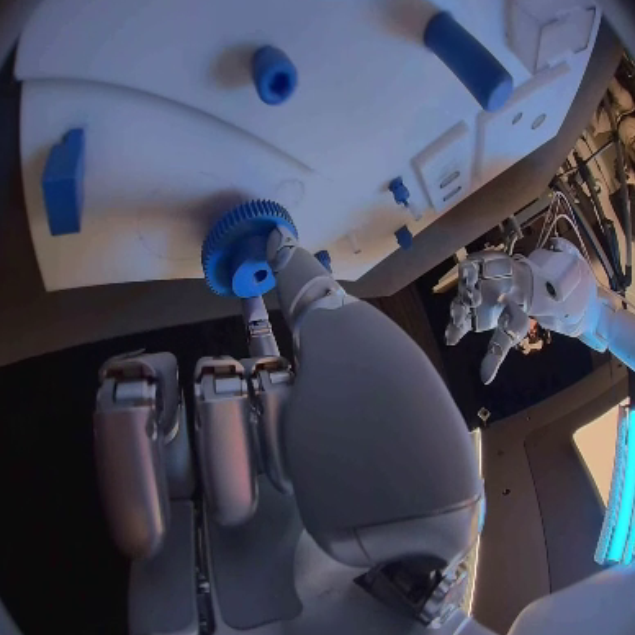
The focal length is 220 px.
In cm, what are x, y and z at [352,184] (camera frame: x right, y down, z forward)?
(2.7, -8.1, 15.5)

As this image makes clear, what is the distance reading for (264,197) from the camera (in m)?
0.130

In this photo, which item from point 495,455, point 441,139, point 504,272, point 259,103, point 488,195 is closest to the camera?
point 259,103

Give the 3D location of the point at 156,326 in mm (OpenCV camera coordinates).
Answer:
(-173, 5, 198)

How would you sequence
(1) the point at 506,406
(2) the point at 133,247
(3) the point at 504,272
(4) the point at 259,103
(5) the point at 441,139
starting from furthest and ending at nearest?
(1) the point at 506,406 → (3) the point at 504,272 → (5) the point at 441,139 → (2) the point at 133,247 → (4) the point at 259,103

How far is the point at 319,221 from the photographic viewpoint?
18.2 cm

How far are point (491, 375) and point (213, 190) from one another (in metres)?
0.288

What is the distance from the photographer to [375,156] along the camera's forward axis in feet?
0.448

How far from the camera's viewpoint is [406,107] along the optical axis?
0.342 ft

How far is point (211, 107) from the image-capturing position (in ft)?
0.223

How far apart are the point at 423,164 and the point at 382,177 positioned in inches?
1.41

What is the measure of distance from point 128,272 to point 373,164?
182 mm

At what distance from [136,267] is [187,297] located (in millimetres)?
71

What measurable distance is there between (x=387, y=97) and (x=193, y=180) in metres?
0.108

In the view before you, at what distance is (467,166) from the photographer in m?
0.172

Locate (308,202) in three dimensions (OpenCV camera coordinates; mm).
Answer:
(-6, -68, 154)

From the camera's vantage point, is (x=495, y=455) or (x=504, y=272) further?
(x=495, y=455)

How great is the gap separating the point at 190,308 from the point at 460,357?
10.011 feet

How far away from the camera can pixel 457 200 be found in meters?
0.248

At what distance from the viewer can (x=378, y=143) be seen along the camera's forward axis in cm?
12.5

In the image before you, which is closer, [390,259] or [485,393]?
[390,259]

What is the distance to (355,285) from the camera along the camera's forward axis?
43.4cm

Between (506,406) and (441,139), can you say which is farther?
(506,406)
